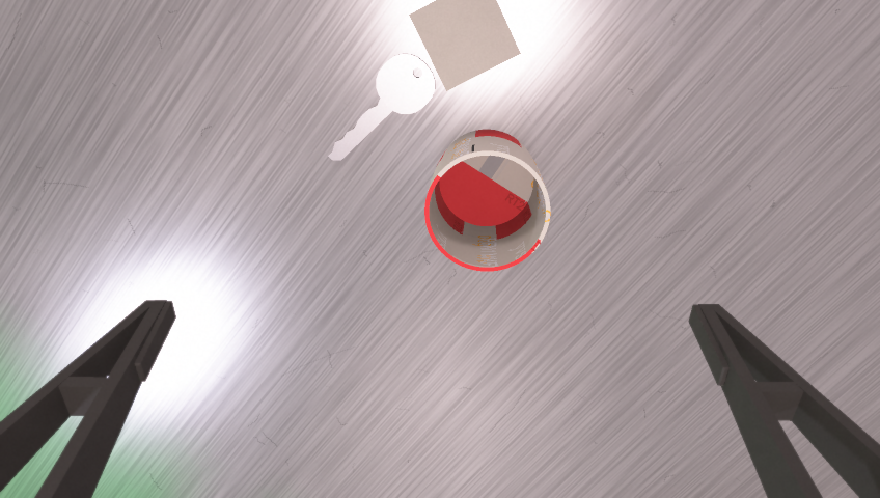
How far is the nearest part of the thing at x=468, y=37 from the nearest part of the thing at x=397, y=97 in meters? 0.004 m
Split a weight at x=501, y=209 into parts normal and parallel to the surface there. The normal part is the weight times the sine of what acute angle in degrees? 90 deg
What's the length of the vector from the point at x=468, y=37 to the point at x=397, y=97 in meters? 0.047 m
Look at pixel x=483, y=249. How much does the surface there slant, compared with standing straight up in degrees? 1 deg
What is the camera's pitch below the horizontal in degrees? 70 deg
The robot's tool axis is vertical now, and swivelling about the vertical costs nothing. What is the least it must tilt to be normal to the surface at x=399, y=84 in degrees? 0 deg
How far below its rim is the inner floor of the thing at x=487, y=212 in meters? 0.046 m
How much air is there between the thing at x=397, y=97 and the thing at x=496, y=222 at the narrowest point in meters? 0.019 m
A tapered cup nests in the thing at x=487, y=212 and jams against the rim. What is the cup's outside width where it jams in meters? 0.042 m
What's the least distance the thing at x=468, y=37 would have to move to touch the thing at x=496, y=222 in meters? 0.021 m
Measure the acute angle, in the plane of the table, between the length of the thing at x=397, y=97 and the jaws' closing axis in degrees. 44 deg
